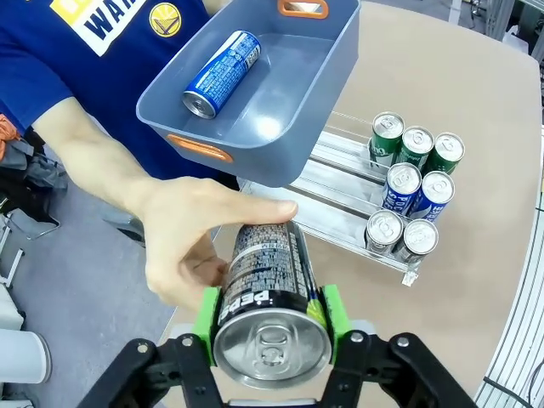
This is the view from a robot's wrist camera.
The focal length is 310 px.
- Which lies at a shorter distance from the camera: the surface at [310, 32] or the surface at [100, 18]?
= surface at [100, 18]
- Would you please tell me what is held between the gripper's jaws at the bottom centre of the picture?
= A black Pepsi can
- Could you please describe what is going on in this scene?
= A person in a blue T-shirt is at a light tan table, with one hand on a dark can held between the green-tipped jaws of a gripper. A grey-blue container with orange handles is in front of the person's body. On the table is a light-coloured rack with several more cans standing in groups at one end.
- Of the black Pepsi can seen at [265, 268] and the surface at [342, 259], which has the smaller depth?
= black Pepsi can seen at [265, 268]
- How far is the surface at [342, 259] to the black Pepsi can seen at [265, 268]? Report lengths in millimetres. No need to be exact.
= 431
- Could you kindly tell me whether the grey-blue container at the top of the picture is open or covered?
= Open, with no lid
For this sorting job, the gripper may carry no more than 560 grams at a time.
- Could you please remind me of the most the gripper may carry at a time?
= The gripper may carry at most 560 grams at a time.
